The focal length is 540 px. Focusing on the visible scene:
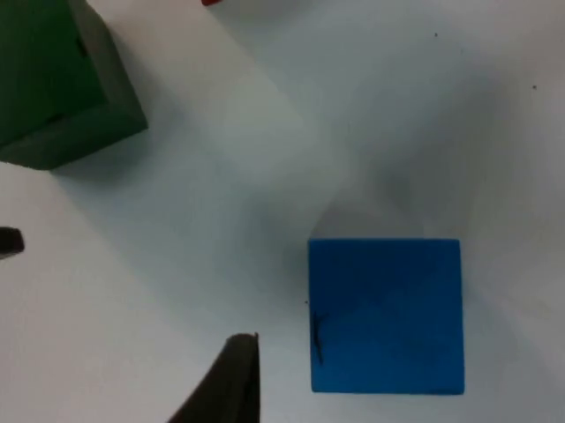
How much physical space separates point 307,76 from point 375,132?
37 mm

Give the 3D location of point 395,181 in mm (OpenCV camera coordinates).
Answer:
(47, -19, 221)

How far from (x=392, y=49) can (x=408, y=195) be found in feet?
0.197

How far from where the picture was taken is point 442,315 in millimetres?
170

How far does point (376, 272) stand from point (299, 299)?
57mm

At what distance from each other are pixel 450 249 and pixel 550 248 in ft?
0.236

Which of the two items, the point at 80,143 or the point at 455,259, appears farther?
the point at 80,143

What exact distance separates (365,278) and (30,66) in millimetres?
130

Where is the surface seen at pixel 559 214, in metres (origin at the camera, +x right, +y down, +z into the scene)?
(0.111, -0.005, 0.217)

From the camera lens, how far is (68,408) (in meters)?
0.225

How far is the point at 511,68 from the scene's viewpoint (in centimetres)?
21.9

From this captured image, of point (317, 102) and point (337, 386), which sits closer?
point (337, 386)

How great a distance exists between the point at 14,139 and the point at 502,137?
0.182 metres

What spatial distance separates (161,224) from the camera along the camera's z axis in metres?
0.225

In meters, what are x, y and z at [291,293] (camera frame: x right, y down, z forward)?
(0.004, 0.027, 0.222)

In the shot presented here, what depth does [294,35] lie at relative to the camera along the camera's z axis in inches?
8.81

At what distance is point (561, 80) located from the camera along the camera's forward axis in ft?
0.716

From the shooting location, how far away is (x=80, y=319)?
225mm

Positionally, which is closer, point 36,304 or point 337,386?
point 337,386

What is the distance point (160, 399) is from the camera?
223 mm

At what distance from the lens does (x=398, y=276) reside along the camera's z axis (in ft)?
0.561
